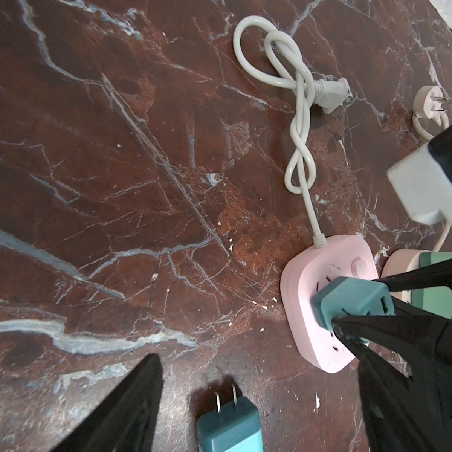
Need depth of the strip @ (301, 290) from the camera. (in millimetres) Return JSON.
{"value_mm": 201}
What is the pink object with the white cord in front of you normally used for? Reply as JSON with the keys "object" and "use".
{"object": "power strip", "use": "supplying electricity to devices plugged into it"}
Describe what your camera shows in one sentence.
A black gripper holds a teal plug-like block at a pink power strip with a knotted white cord, on a reddish-brown marbled surface with another teal plug and other electrical items nearby.
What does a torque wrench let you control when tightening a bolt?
It lets you control how much turning force is applied to the bolt.
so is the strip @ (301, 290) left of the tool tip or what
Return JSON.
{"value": false}
